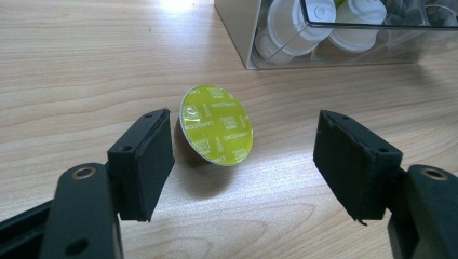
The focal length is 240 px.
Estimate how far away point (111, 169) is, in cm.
7.3
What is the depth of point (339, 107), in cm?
23.0
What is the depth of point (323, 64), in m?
0.26
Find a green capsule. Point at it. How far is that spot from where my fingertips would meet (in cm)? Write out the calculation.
Where the fingertips would meet: at (239, 119), depth ≈ 10.8 cm
Green capsule: at (216, 125), depth ≈ 14.1 cm
Forward = object depth − fingertip depth = 14.1 − 10.8 = 3.3 cm
Right of the fingertips ≈ -1.2 cm
Down from the fingertips ≈ 0.2 cm
Total distance = √(forward² + right² + down²) = √(3.3² + (-1.2)² + 0.2²) = 3.5 cm
